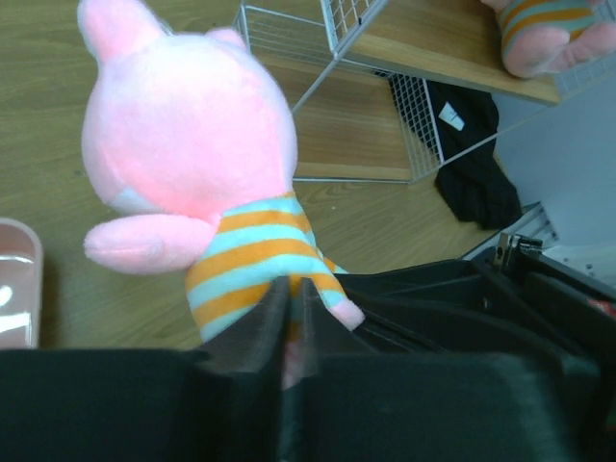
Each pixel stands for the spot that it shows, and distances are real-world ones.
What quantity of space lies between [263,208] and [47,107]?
0.377 meters

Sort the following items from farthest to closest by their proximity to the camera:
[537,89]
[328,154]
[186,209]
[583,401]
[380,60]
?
1. [328,154]
2. [537,89]
3. [380,60]
4. [186,209]
5. [583,401]

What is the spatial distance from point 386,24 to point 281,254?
10.08 inches

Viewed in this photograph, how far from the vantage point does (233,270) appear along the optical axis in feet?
0.489

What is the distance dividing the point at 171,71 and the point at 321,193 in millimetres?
411

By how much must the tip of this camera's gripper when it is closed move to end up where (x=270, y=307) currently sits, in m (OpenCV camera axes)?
(-0.005, 0.001, -0.044)

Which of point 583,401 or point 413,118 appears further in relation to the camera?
point 413,118

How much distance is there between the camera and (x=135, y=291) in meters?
0.399

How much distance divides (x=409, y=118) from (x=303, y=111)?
0.691 feet

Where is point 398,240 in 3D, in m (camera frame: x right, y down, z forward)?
(0.140, 0.007, 0.598)

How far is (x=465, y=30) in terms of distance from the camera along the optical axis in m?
0.367

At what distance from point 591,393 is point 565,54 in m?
0.365

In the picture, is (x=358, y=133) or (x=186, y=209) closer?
(x=186, y=209)

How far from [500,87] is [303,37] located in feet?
1.136

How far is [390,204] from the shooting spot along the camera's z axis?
0.608 m

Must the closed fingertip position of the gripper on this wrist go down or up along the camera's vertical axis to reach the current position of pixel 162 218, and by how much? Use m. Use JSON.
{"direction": "up", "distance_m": 0.026}

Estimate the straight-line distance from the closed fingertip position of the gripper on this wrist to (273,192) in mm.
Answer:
43

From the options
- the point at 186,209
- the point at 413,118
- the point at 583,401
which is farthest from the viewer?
the point at 413,118

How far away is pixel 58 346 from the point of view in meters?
0.355

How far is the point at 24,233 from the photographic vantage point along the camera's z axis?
29.7 cm

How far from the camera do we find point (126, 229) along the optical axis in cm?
13.3

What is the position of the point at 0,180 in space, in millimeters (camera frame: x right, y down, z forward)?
(-304, -54, 366)

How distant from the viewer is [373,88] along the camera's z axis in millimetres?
638

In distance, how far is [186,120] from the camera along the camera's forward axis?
0.479ft

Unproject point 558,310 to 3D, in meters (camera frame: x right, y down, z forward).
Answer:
(0.082, 0.025, 0.124)

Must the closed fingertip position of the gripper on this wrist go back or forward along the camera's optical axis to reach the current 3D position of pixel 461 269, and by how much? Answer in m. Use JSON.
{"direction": "forward", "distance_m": 0.040}

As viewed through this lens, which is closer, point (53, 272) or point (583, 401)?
point (583, 401)
